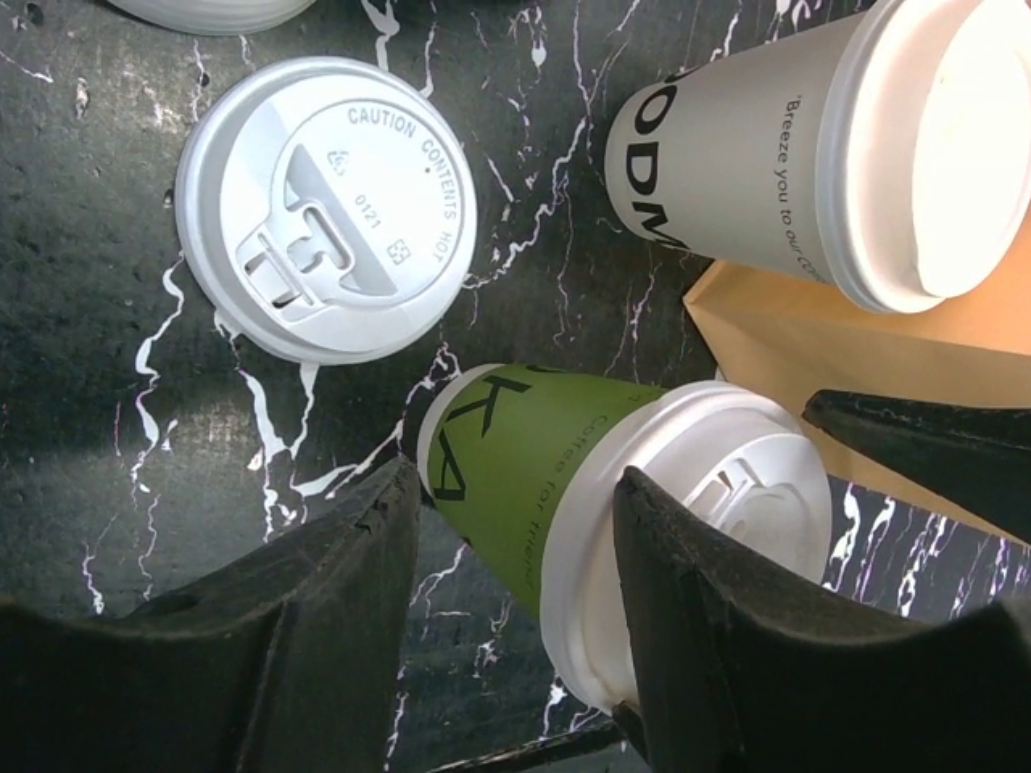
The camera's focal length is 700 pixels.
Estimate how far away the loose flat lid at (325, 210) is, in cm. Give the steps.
Real size ~ 8.5 cm
Edges: (174, 210), (474, 210)
Size in pixels = 474 - 174 = 300 px
Distance from the camera = focal length * real size / size in pixels = 700 * 8.5 / 300 = 19.8 cm
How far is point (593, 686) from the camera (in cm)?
15.9
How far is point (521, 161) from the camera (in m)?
0.244
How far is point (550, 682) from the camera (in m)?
0.316
